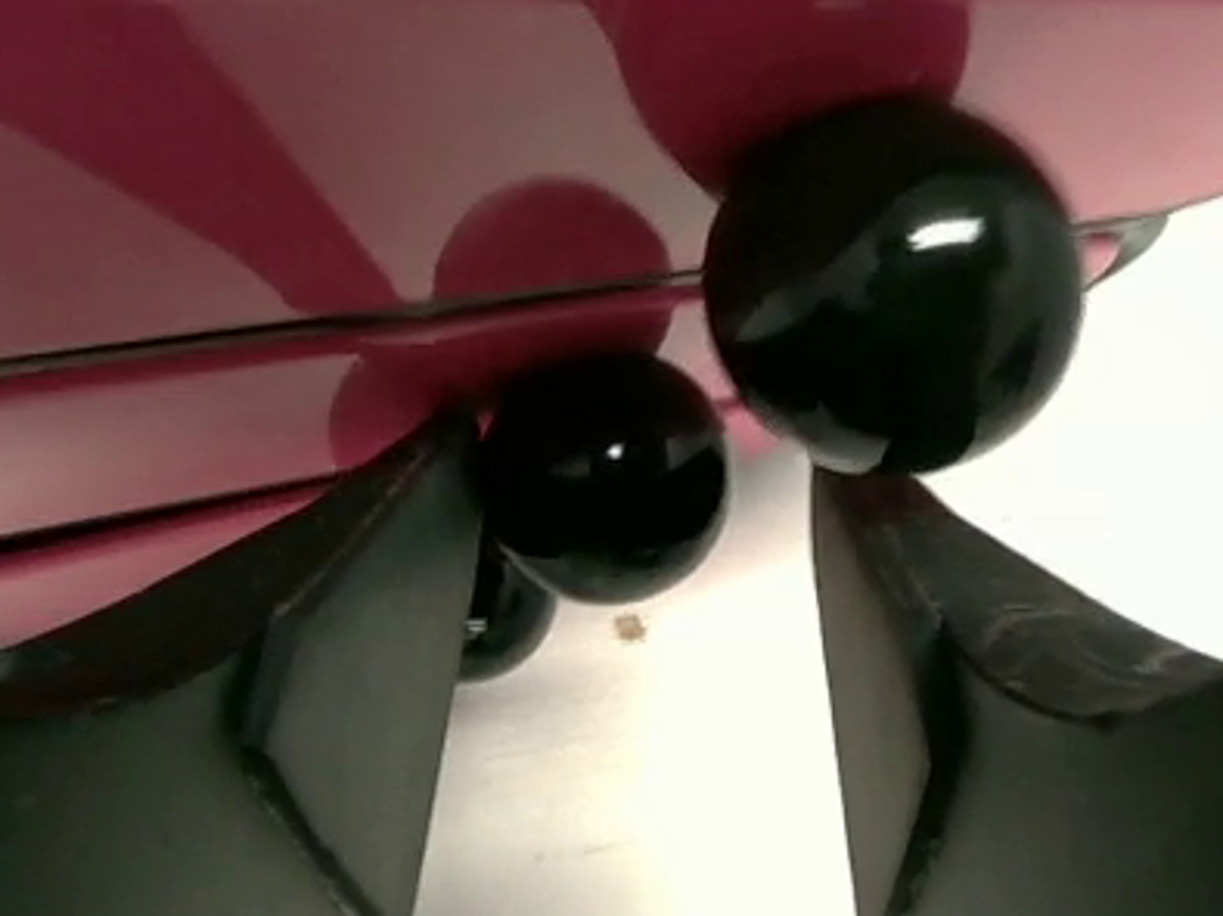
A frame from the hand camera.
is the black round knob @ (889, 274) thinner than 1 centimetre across No
